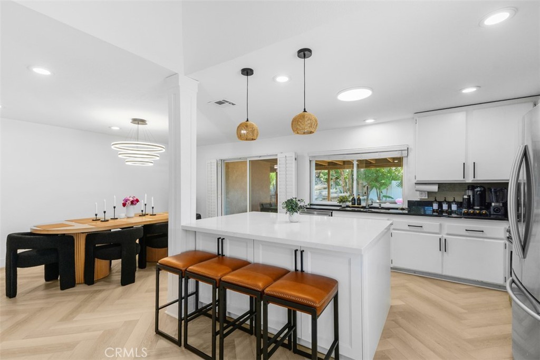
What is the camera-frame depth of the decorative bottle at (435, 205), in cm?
372.1
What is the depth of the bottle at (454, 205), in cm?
336.0
